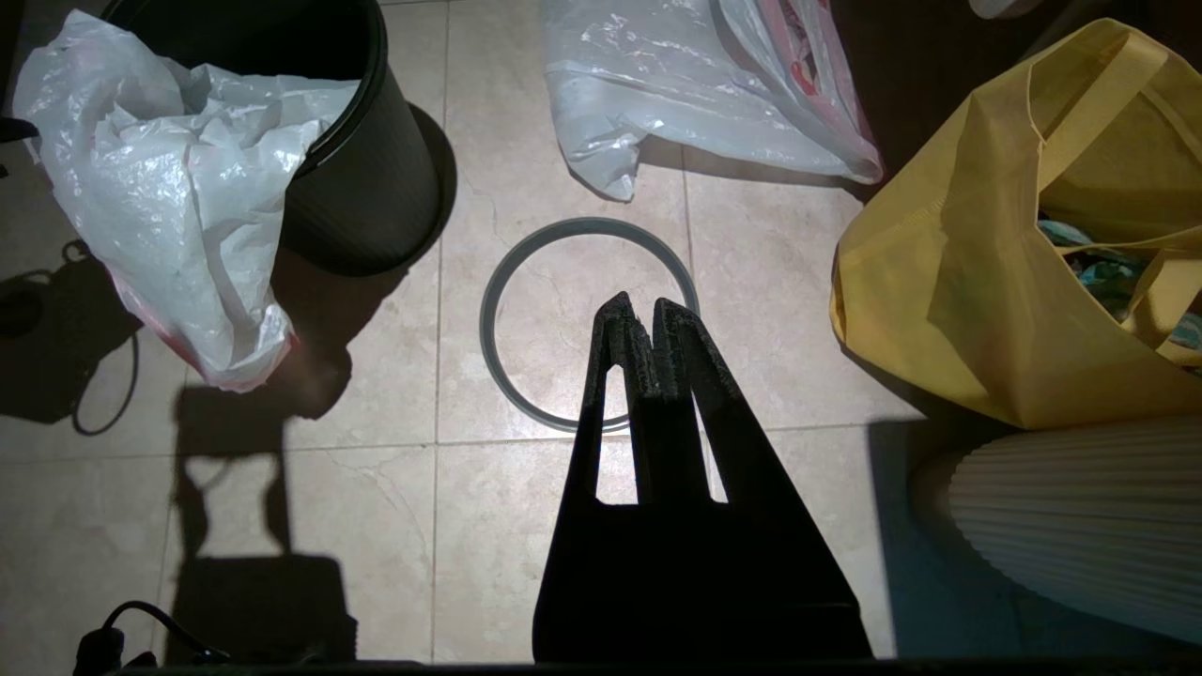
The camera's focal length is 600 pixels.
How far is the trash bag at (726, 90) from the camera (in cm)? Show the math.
Real span ≈ 34.0 cm
Edge pixels: (551, 103), (851, 81)
Apparent span = √((851 - 551)² + (103 - 81)²) = 301 px
Distance = focal length · real span / apparent span = 600 · 34.0 / 301 = 67.8 cm
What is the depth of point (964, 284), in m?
0.519
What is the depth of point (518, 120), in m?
0.747
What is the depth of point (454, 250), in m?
0.714
